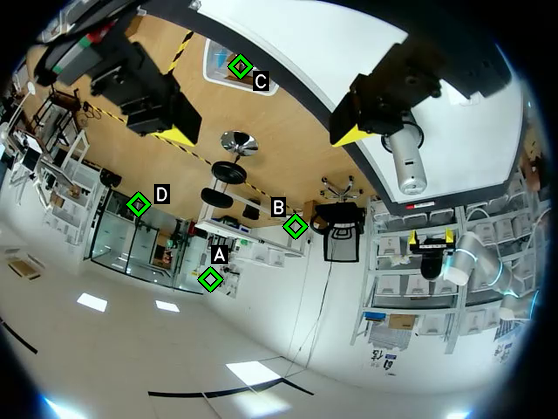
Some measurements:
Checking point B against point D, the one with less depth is point B.
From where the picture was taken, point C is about 2.3 ft away.
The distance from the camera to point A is 18.0 ft.
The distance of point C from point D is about 19.0 ft.
